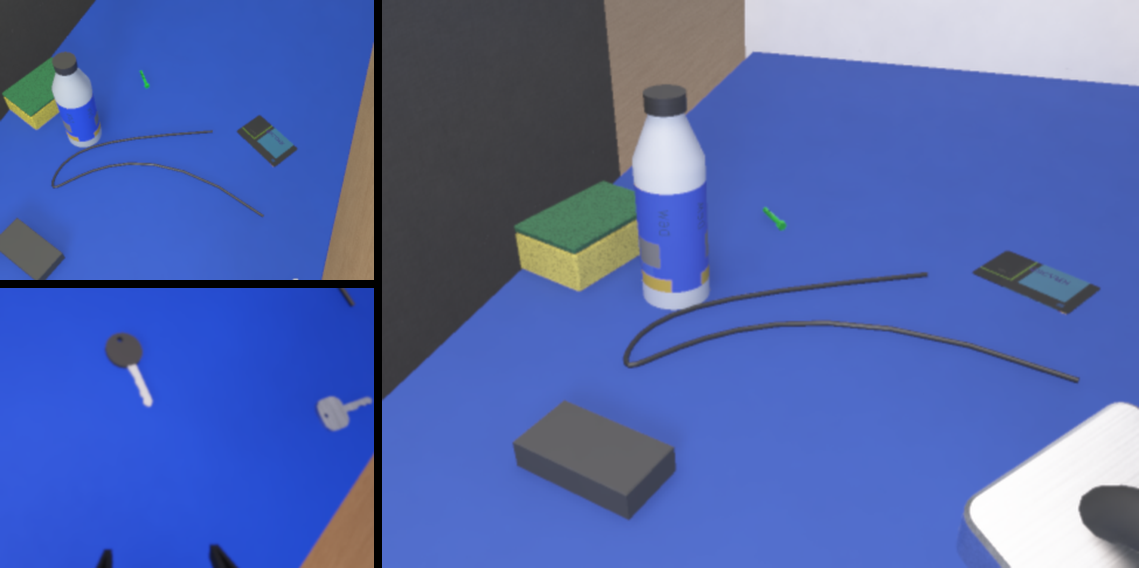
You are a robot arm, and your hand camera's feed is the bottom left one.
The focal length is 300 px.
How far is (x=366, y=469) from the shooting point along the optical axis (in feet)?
4.687

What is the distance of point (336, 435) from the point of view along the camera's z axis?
262mm

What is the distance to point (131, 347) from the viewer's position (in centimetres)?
20.5

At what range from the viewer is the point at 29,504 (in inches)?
5.89

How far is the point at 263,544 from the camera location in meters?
0.204

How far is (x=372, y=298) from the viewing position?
0.339m
